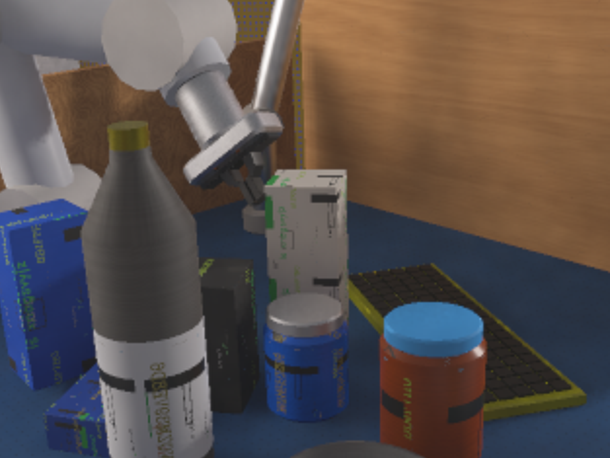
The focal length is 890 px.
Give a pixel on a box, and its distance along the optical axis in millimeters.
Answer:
(43, 291), 889 millimeters

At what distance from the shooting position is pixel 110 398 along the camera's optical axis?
0.690 m

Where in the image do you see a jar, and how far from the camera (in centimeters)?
(306, 357), 81.1 centimeters

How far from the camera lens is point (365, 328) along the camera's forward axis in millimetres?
1033

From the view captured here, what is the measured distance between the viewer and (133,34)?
0.962 metres

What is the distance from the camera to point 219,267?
86.3 centimetres

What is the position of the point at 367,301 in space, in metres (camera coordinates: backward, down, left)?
(-1.072, 0.086, -0.074)

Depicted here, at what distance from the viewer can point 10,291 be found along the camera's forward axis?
2.920ft

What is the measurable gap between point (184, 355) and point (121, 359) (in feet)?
0.157

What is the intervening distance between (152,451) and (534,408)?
0.366 metres

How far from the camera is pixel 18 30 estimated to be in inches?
39.42

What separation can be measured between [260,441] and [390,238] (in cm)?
56.1

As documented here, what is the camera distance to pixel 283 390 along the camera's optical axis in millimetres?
829

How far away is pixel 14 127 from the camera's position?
103.5cm

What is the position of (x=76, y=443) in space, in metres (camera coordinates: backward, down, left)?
(-0.792, 0.195, 0.207)
